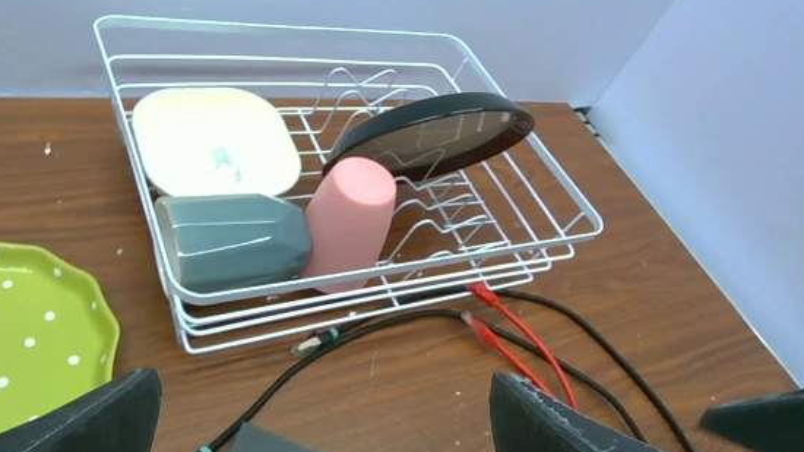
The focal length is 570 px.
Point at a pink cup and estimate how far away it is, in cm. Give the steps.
Location: (350, 212)
Edges: (305, 215), (390, 221)
Size in the image = sqrt((390 - 305)^2 + (221 - 215)^2) = 85 px
Actual size ≈ 6.9 cm
Depth = focal length * actual size / size in the image = 570 * 6.9 / 85 = 46.3 cm
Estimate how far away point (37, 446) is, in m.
0.09
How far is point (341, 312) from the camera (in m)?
0.53
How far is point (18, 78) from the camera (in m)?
0.55
